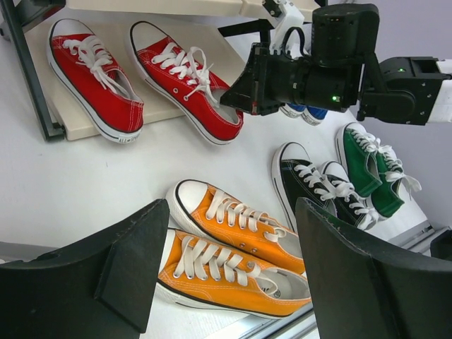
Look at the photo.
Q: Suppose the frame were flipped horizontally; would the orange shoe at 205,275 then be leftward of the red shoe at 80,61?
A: yes
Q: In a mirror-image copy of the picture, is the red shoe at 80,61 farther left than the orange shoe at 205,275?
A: no
